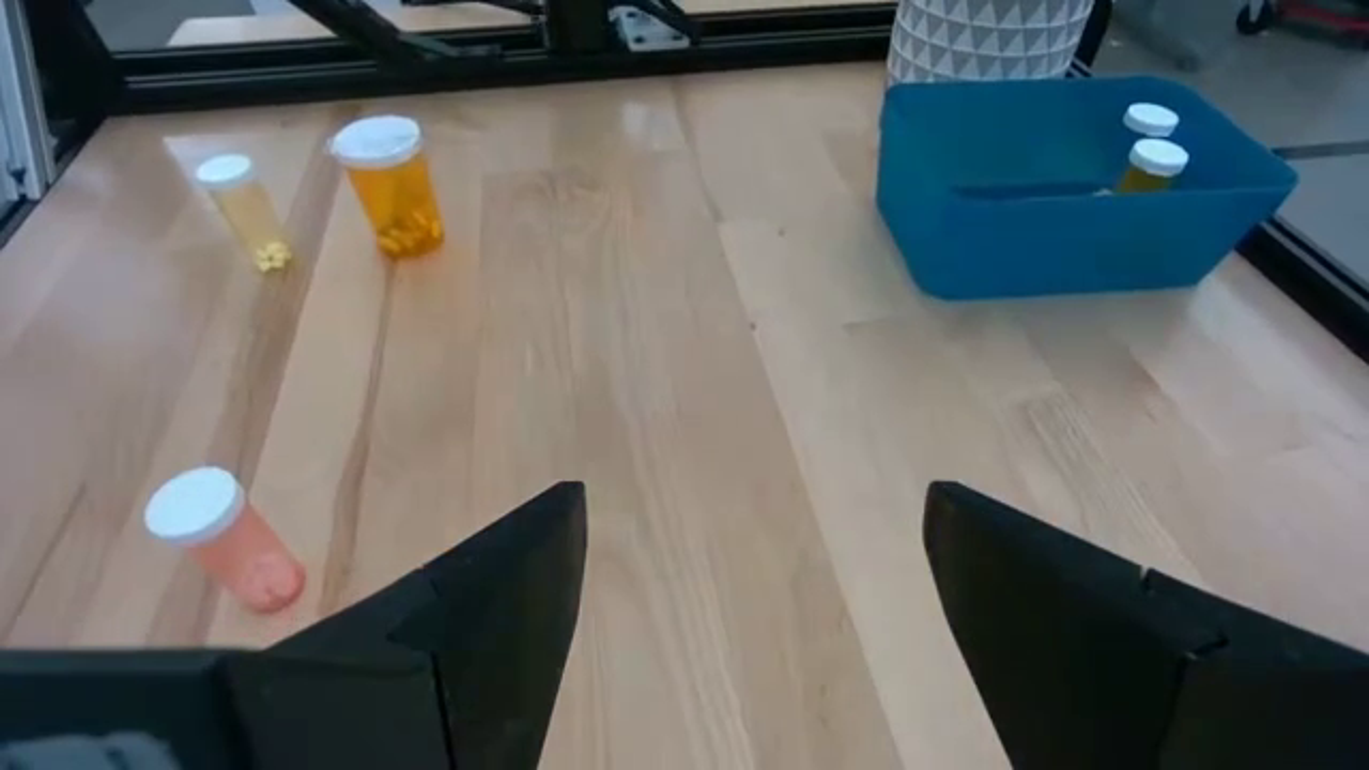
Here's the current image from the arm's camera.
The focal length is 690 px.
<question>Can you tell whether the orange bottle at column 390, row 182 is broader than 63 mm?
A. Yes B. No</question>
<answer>B</answer>
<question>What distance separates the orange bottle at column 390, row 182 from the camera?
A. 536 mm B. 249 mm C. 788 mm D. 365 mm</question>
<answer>D</answer>
